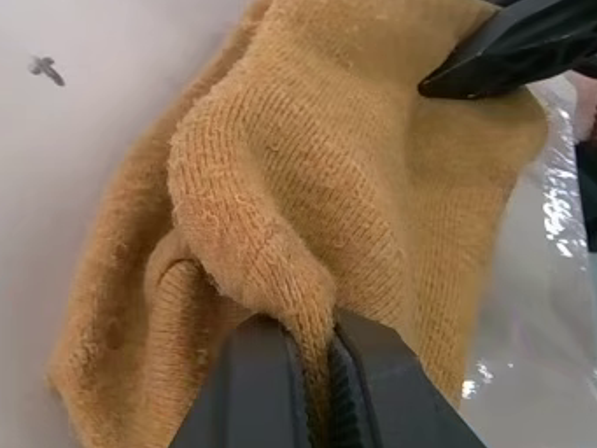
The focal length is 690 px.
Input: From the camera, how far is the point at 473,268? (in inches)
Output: about 6.5 inches
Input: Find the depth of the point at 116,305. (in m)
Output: about 0.114 metres
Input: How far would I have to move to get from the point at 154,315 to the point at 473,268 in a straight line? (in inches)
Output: about 3.3 inches
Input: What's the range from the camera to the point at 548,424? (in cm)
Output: about 18.1 centimetres
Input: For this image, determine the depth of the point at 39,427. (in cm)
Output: about 9.9 centimetres
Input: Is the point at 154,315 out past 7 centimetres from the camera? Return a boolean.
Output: true
